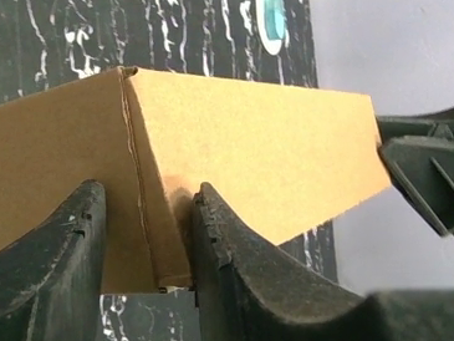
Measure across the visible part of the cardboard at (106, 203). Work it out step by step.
True size: about 5.9 cm
Opposite edges: (102, 73), (109, 293)
Apparent size = sqrt((109 - 102)^2 + (293 - 73)^2) = 220 px
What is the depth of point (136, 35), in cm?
45.7
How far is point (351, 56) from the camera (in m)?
0.84
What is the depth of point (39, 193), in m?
0.16
